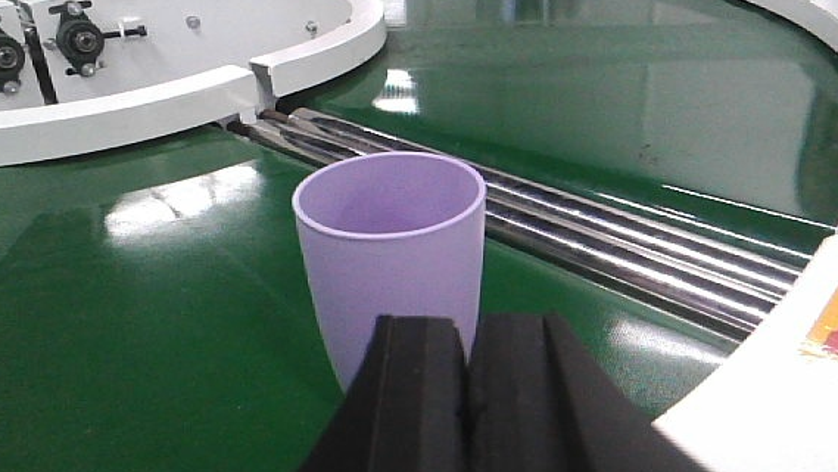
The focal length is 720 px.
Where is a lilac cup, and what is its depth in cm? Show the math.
Location: (388, 258)
Endpoints: (308, 284), (483, 243)
Size in the image = sqrt((483 - 308)^2 + (284 - 243)^2) = 180 px
True size ≈ 7.0 cm
Depth = focal length * true size / size in the image = 720 * 7.0 / 180 = 28.0 cm
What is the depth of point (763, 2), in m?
0.927
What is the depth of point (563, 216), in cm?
47.3
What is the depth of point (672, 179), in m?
0.511
